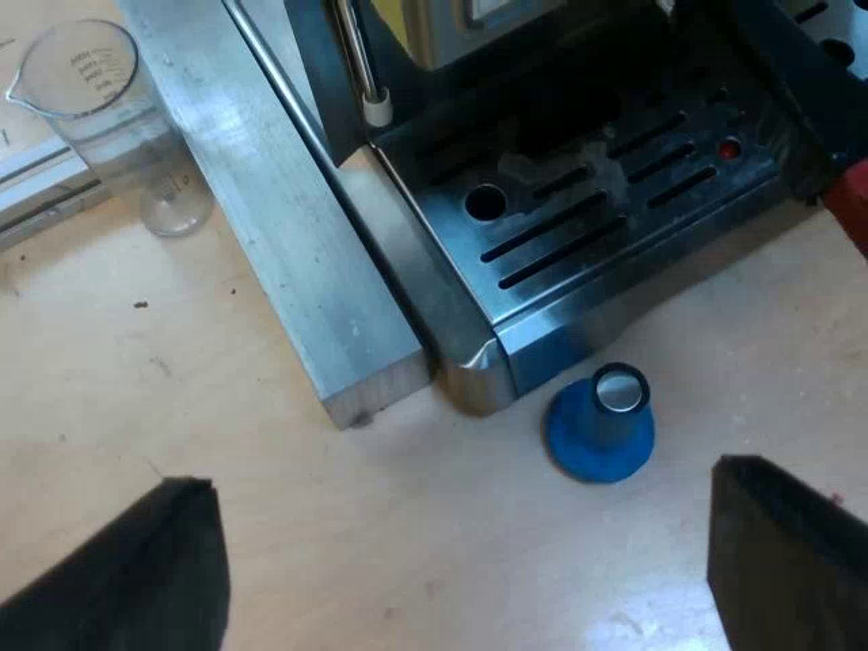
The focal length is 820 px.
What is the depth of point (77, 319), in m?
0.433
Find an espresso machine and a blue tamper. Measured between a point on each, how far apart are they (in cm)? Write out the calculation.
Espresso machine: pixel (570, 175), depth: about 38.3 cm
Blue tamper: pixel (601, 423), depth: about 33.9 cm
Difference across the image: about 11.2 cm
Depth difference = 38.3 - 33.9 = 4.4 cm
Distance = sqrt(difference across the image^2 + depth difference^2) = sqrt(11.2^2 + 4.4^2) = 12.0 cm
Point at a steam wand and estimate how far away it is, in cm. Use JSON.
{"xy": [362, 61], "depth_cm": 33.8}
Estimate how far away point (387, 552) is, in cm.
38.1
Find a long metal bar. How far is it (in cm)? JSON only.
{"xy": [271, 191], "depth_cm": 39.5}
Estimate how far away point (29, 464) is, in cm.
40.5
